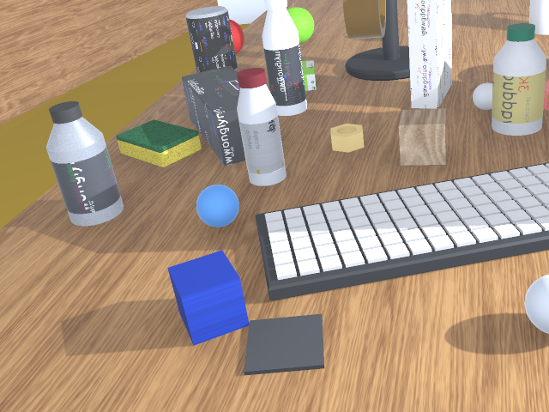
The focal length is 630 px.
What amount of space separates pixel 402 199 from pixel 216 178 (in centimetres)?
23.8

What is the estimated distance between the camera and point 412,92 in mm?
838

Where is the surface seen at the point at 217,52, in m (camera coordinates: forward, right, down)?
(1.091, -0.099, -0.266)

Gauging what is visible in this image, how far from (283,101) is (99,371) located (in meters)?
0.514

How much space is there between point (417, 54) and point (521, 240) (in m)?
0.374

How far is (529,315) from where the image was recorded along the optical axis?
42.6 centimetres

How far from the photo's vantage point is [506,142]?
2.341 ft

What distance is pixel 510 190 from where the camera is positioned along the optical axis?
1.908ft

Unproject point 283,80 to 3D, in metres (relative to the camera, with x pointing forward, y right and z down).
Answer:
(0.867, 0.013, -0.174)

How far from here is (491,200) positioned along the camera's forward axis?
57.7 centimetres

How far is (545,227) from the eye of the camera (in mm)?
519

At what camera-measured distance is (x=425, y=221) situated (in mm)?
556

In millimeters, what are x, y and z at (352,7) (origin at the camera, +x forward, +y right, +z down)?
(857, 107, -272)

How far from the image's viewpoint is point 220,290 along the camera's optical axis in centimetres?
46.7

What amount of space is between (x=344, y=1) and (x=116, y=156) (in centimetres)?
37.5

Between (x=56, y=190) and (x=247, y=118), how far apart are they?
0.270m

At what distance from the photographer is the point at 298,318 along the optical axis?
1.584ft
